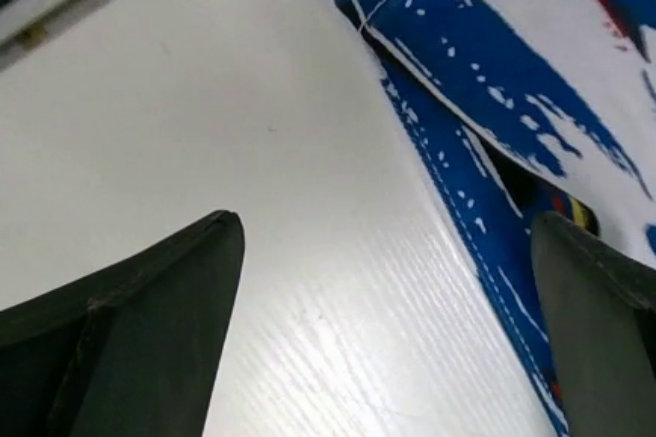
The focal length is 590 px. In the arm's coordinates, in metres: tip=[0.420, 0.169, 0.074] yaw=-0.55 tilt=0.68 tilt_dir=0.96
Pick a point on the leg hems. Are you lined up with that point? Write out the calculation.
Leg hems: pixel (555, 44)
Going straight down, the gripper lands at: (383, 168)
Error right in the picture ≈ 0.056 m
Error up in the picture ≈ 0.043 m
Picture right, in the arm's axes = (cos(yaw), sin(yaw)) = (cos(-0.55), sin(-0.55)) = (0.853, -0.523)
Picture up, in the arm's axes = (-sin(yaw), cos(yaw)) = (0.523, 0.853)
Move = error right × picture right + error up × picture up = 0.056 × (0.853, -0.523) + 0.043 × (0.523, 0.853) = (0.070, 0.007) m
Target = tip + move = (0.420, 0.169) + (0.070, 0.007) = (0.490, 0.176) m
Distance to move = √(0.070² + 0.007²) = 0.070 m
Lined up (within 0.02 m)? 0.070 ≥ 0.02, so no
